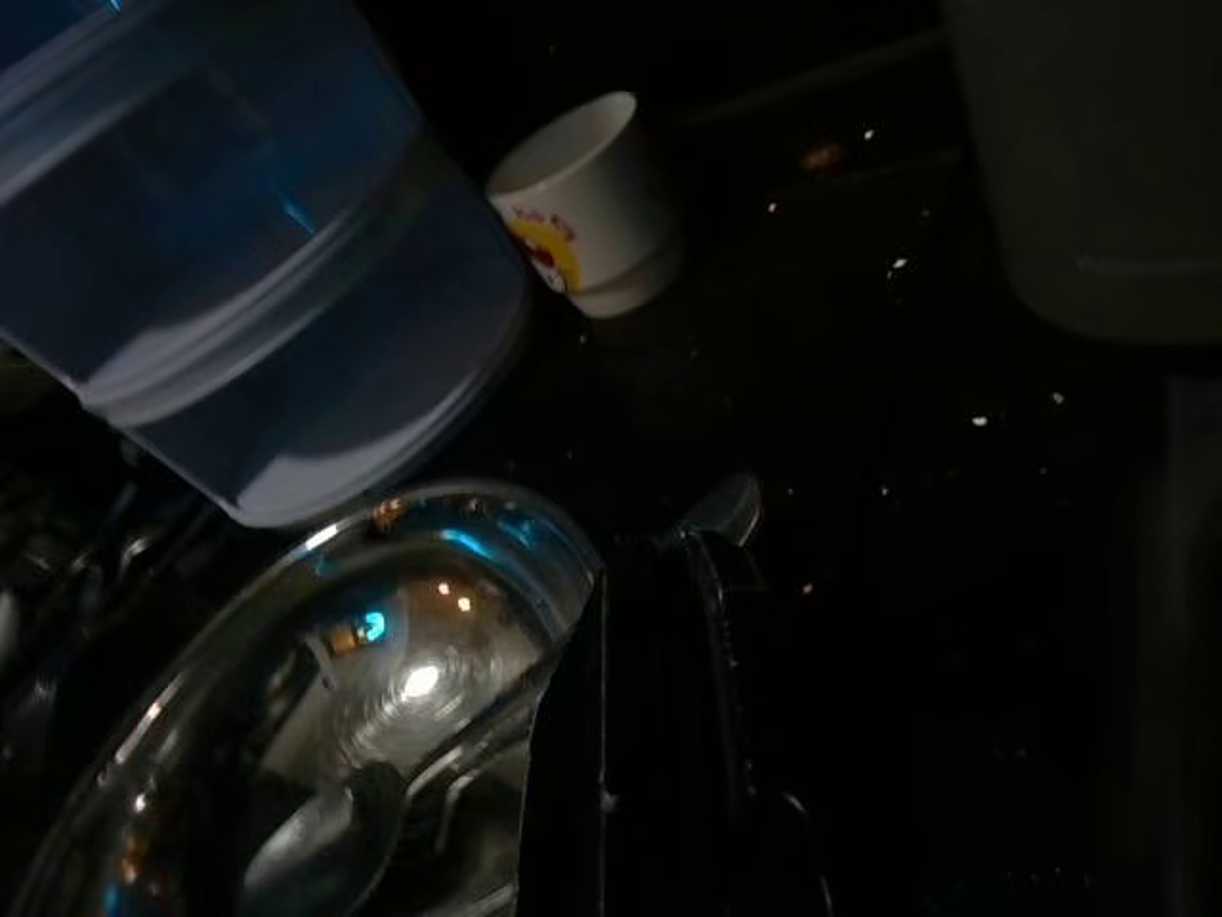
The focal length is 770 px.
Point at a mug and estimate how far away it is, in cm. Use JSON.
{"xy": [579, 191], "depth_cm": 38.4}
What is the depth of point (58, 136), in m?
0.30
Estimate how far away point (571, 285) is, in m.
0.42
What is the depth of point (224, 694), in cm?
25.8
